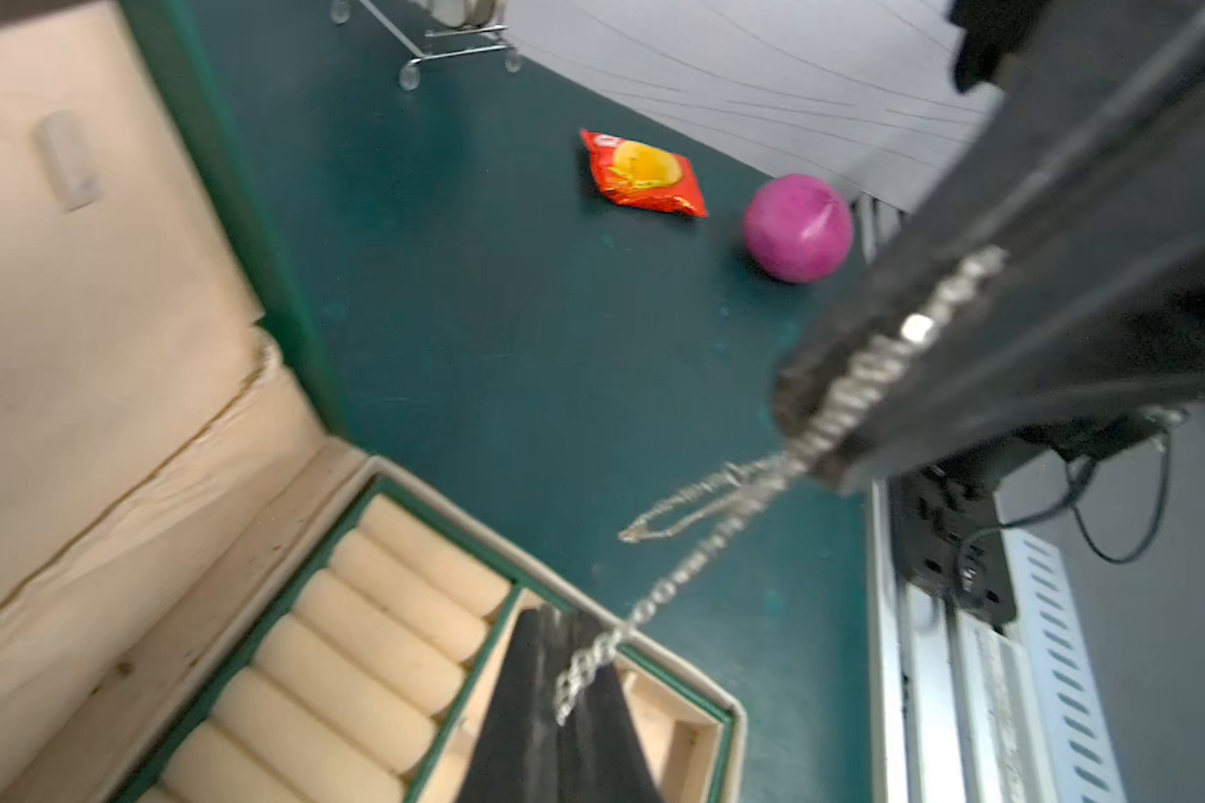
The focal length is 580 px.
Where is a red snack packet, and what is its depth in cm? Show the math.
Position in the image: (641, 176)
Edge pixels: (589, 163), (700, 192)
Apparent span = √((700 - 589)² + (192 - 163)²) = 115 px
Real span ≈ 10.1 cm
Distance = focal length × real span / apparent span = 580 × 10.1 / 115 = 50.9 cm
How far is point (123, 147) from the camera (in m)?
0.146
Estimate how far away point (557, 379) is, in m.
0.352
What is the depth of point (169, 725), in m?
0.166
